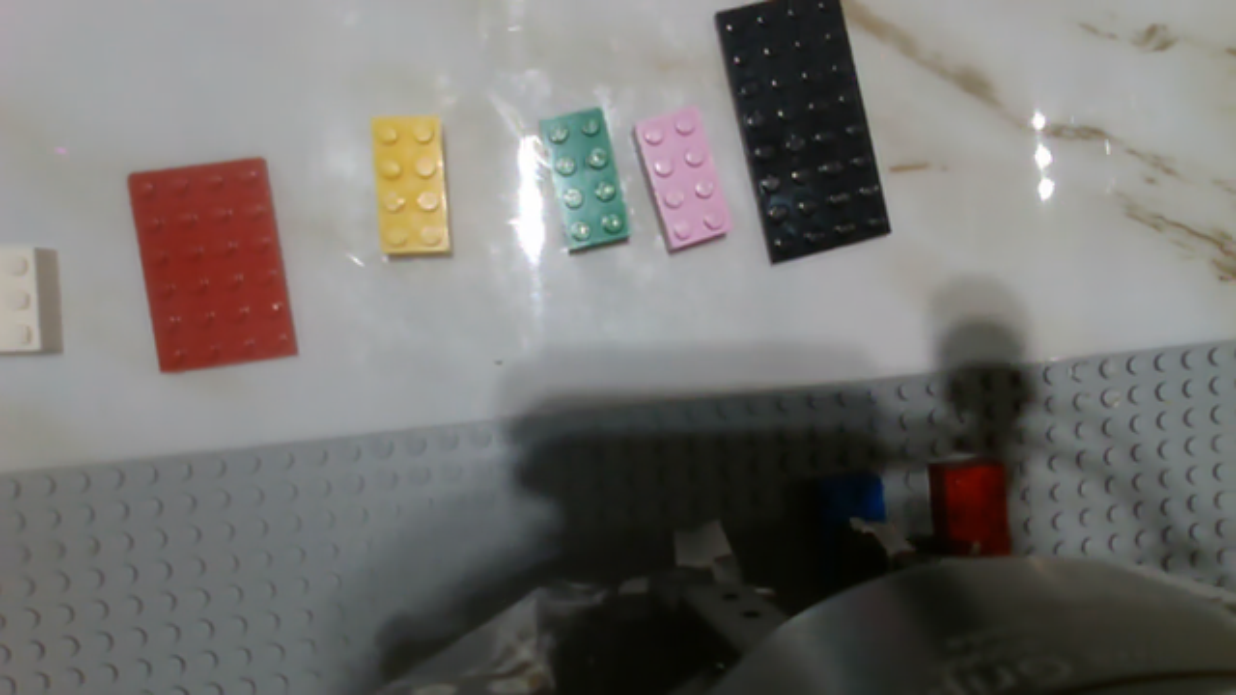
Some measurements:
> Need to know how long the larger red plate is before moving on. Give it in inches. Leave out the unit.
1.9
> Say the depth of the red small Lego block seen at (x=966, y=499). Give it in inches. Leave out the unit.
8.9
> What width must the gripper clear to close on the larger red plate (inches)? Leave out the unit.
1.3
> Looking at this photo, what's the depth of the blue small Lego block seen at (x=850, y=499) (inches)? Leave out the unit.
8.8
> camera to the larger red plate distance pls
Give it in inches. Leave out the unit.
8.3
